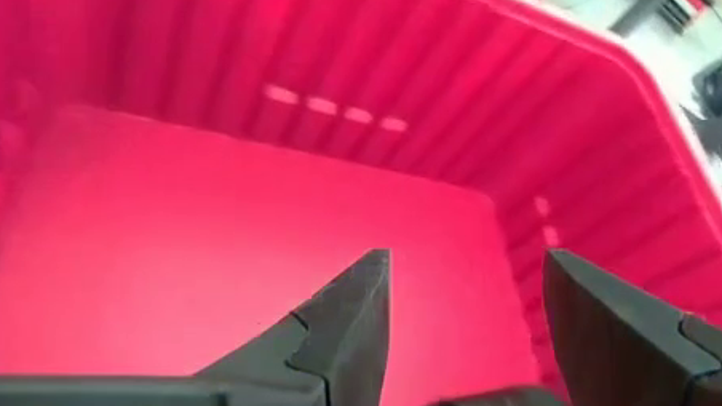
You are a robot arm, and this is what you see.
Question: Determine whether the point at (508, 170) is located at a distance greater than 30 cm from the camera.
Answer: Yes.

